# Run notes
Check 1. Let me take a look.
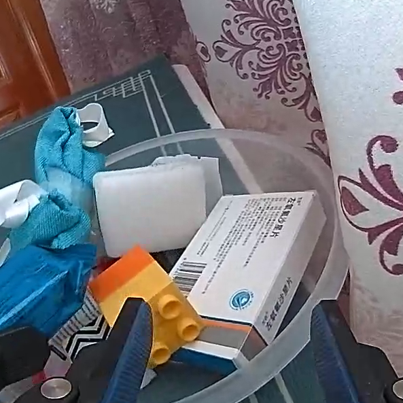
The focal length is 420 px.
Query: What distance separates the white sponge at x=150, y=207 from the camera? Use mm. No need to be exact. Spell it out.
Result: two hundred twenty-three millimetres
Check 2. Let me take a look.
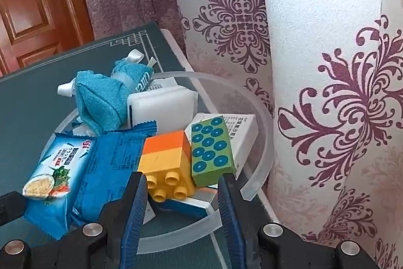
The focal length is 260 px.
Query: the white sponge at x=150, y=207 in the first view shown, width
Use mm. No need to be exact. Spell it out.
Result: sixty millimetres
